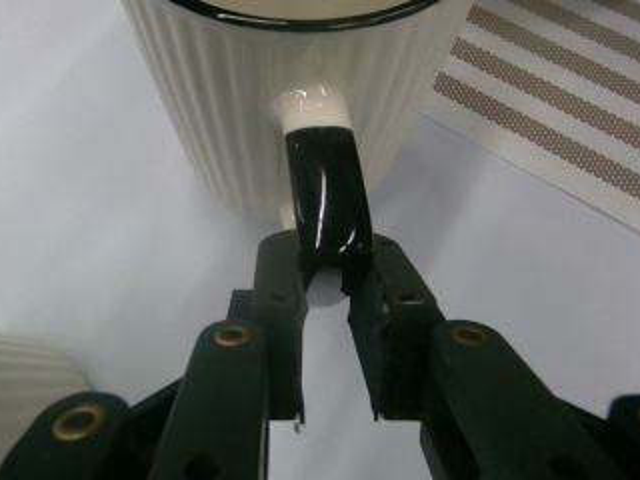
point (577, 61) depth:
22 centimeters
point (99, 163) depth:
19 centimeters
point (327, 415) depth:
16 centimeters
